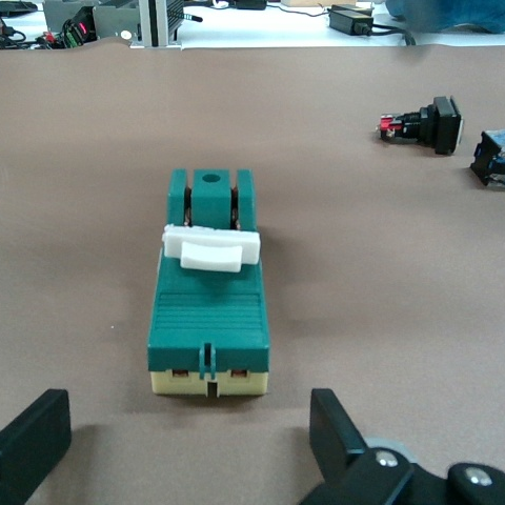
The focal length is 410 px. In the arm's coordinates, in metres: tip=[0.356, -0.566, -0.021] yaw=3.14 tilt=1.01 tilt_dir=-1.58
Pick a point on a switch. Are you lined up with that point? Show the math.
Switch: pixel (210, 305)
Going straight down, the gripper lands at: (189, 411)
Error right in the image ~ 0.009 m
Error up in the image ~ 0.021 m
Image right, in the arm's axes = (cos(yaw), sin(yaw)) = (cos(3.14), sin(3.14)) = (-1.000, 0.002)
Image up, in the arm's axes = (-sin(yaw), cos(yaw)) = (-0.002, -1.000)
Move = error right * image right + error up * image up = 0.009 * (-1.000, 0.002) + 0.021 * (-0.002, -1.000) = (-0.009, -0.021) m
Target = tip + move = (0.356, -0.566) + (-0.009, -0.021) = (0.347, -0.587) m
Length of the move = sqrt((-0.009)**2 + (-0.021)**2) = 0.023 m
Lined up (within 0.02 m)? 0.023 >= 0.02, so no
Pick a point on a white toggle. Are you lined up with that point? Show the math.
White toggle: pixel (211, 247)
Going straight down, the gripper lands at: (189, 411)
Error right in the image ~ 0.010 m
Error up in the image ~ 0.044 m
Image right, in the arm's axes = (cos(yaw), sin(yaw)) = (cos(3.14), sin(3.14)) = (-1.000, 0.002)
Image up, in the arm's axes = (-sin(yaw), cos(yaw)) = (-0.002, -1.000)
Move = error right * image right + error up * image up = 0.010 * (-1.000, 0.002) + 0.044 * (-0.002, -1.000) = (-0.010, -0.044) m
Target = tip + move = (0.356, -0.566) + (-0.010, -0.044) = (0.346, -0.610) m
Length of the move = sqrt((-0.010)**2 + (-0.044)**2) = 0.045 m
Lined up (within 0.02 m)? 0.045 >= 0.02, so no
